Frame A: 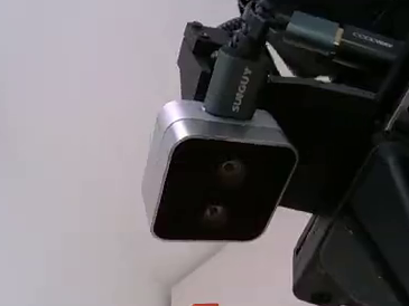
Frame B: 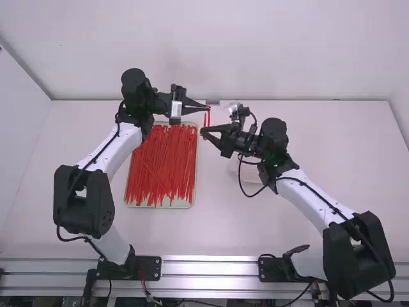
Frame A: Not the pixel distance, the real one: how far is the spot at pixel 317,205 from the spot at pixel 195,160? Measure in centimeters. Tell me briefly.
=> Around 6.1cm.
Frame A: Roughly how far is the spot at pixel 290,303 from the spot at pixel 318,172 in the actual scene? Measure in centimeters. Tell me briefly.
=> Approximately 56.1cm.
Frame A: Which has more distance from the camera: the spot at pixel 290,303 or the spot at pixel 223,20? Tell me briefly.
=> The spot at pixel 223,20, it's more distant.
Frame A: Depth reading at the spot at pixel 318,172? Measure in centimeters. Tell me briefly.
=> Approximately 16.0cm.
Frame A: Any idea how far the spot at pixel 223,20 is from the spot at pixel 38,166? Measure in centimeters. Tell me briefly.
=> It comes to 46.8cm.
